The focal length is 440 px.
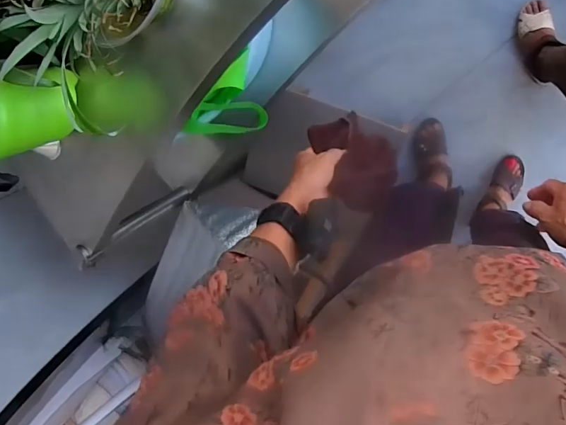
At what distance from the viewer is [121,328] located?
1349 mm

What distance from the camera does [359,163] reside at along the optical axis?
1.974 ft

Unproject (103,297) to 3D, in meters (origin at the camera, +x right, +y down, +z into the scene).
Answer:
(-0.470, 0.202, 1.031)

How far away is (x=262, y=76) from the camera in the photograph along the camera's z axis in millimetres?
814

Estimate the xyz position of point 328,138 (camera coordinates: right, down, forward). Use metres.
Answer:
(0.065, -0.109, 0.637)

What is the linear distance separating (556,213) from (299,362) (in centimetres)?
36.6

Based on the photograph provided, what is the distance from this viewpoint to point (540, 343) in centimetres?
21.8

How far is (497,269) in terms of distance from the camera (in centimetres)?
31.4

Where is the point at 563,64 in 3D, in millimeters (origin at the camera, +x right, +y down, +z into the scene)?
(547, -315, 715)

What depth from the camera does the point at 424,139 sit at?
1.154 metres

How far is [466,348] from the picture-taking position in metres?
0.226

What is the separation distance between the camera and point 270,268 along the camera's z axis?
445mm

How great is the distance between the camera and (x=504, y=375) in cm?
20.3
